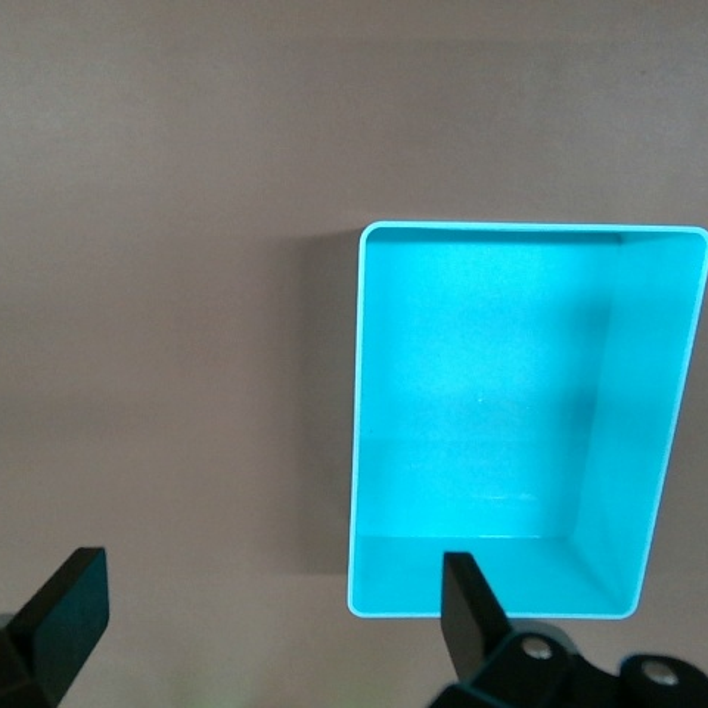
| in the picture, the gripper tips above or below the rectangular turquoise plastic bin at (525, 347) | Below. |
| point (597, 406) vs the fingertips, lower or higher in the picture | Higher. |
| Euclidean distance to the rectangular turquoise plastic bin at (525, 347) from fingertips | 397 mm. |
